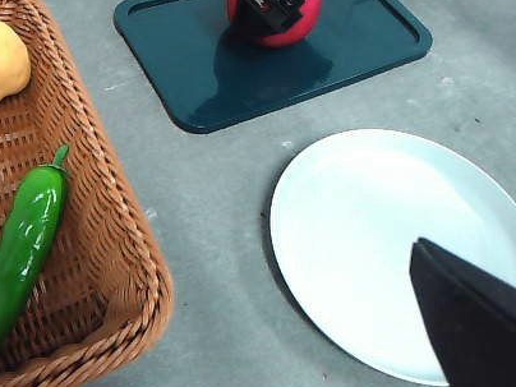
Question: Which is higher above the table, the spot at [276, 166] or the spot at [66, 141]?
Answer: spot at [66, 141]

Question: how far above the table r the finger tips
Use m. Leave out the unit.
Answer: 0.245

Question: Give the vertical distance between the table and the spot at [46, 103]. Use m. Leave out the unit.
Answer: 0.037

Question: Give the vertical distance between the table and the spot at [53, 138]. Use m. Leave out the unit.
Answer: 0.028

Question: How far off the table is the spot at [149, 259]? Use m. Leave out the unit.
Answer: 0.066

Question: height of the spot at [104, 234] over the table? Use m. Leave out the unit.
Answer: 0.042

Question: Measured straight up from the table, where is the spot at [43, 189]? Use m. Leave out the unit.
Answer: 0.045

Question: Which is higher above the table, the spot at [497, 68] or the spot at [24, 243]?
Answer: spot at [24, 243]

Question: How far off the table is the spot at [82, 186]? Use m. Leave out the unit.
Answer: 0.040

